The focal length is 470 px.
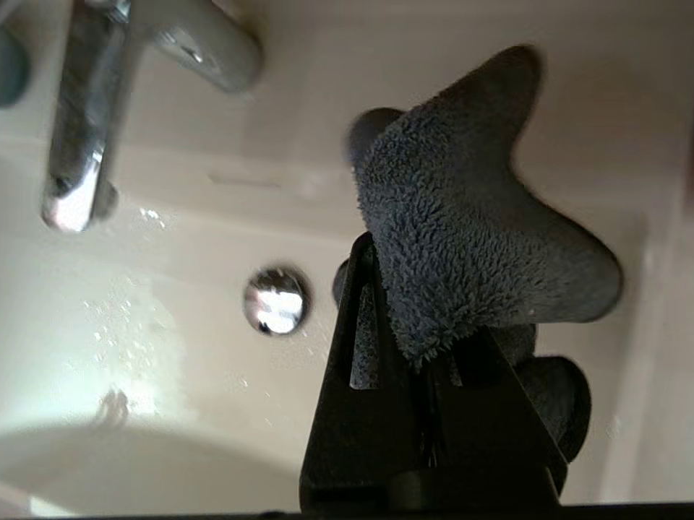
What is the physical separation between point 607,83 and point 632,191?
0.06 metres

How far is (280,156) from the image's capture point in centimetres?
33.4

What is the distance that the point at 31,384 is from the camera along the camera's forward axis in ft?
1.68

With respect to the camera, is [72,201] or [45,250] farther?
[45,250]

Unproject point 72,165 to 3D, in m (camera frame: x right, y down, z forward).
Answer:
(-0.137, -0.047, 0.236)

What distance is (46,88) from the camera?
41.4 cm

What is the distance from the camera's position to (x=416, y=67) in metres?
0.30

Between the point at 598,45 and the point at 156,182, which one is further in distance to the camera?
the point at 156,182

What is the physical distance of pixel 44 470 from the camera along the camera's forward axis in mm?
451

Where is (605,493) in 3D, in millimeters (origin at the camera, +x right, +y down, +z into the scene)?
(145, 132, 253)

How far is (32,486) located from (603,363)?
49.4 centimetres

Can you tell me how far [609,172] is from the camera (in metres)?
0.25

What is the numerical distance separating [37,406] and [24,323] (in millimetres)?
94

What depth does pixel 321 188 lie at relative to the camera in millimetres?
323

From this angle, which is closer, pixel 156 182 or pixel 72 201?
pixel 72 201

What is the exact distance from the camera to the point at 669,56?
238mm

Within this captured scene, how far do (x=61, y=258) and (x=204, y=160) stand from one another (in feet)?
0.84
